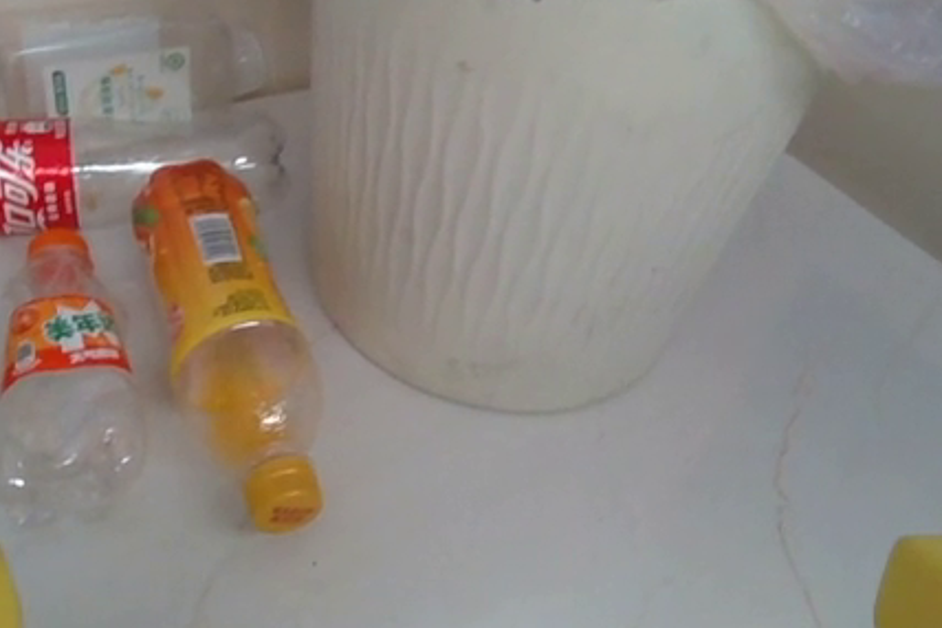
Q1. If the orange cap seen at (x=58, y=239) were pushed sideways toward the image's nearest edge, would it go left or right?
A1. left

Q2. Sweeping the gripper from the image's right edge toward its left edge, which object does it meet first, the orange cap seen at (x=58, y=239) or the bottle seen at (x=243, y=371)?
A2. the bottle

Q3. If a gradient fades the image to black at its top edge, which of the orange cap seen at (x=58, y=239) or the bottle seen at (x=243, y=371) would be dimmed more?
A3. the orange cap

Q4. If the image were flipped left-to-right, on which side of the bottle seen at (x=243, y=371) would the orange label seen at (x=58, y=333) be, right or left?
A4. right

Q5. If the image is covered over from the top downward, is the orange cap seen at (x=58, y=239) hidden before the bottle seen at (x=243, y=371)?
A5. yes

